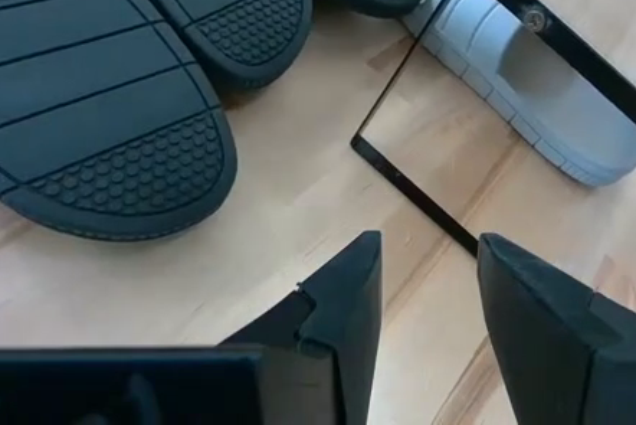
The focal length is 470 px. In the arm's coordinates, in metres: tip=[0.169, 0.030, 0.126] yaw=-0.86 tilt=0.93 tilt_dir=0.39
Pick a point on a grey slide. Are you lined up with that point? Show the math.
Grey slide: pixel (74, 113)
Spot straight below the gripper: (302, 343)
Offset right in the picture ~ -0.111 m
Offset up in the picture ~ 0.077 m
Picture right, in the arm's axes = (cos(yaw), sin(yaw)) = (cos(-0.86), sin(-0.86)) = (0.652, -0.758)
Picture up, in the arm's axes = (-sin(yaw), cos(yaw)) = (0.758, 0.652)
Move = offset right * picture right + offset up * picture up = -0.111 * (0.652, -0.758) + 0.077 * (0.758, 0.652) = (-0.014, 0.134) m
New position = tip + move = (0.169, 0.030) + (-0.014, 0.134) = (0.155, 0.164) m
Distance to move = sqrt((-0.014)**2 + 0.134**2) = 0.135 m
Lined up (within 0.02 m)? 0.135 >= 0.02, so no
